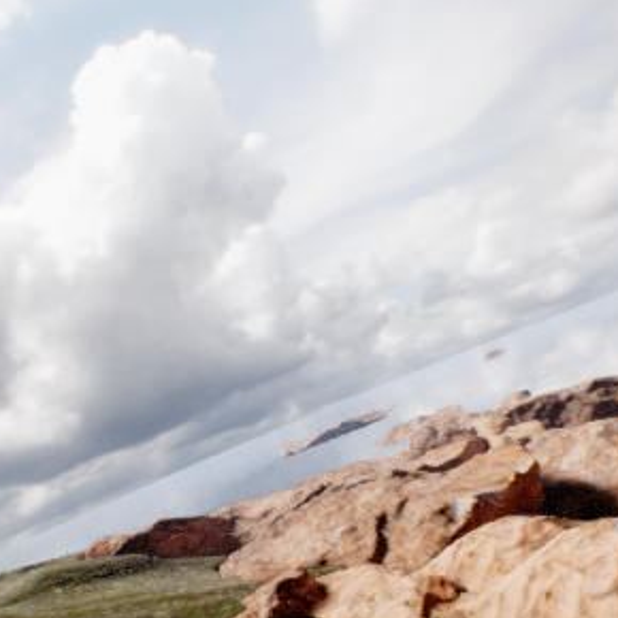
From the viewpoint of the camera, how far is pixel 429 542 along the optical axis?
64.1m

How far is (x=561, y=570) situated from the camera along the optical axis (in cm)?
3496

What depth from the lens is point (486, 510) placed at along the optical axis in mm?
65632

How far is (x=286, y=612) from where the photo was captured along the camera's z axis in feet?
159

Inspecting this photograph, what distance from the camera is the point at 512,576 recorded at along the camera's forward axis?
3832 cm

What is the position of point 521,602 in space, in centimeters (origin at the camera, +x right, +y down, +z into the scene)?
(1120, 1589, 3577)

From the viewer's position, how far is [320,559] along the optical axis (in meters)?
69.8

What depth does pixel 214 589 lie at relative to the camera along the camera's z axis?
61938 mm

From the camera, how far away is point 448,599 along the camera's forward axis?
142 feet

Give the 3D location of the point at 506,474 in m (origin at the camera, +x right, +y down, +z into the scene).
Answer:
(20.80, 18.68, 75.01)

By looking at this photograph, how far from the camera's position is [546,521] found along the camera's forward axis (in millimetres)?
49407

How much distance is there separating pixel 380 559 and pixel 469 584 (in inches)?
811

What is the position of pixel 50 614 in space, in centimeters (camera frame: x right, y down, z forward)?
(-2379, 2837, 5592)
